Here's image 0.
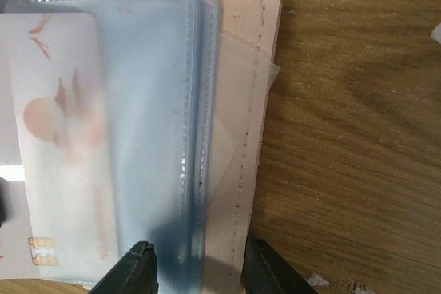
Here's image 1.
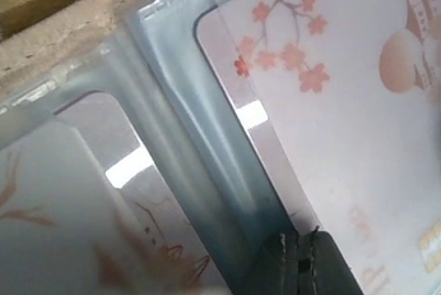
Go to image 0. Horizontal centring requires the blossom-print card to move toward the right.
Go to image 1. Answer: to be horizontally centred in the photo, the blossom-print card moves left.
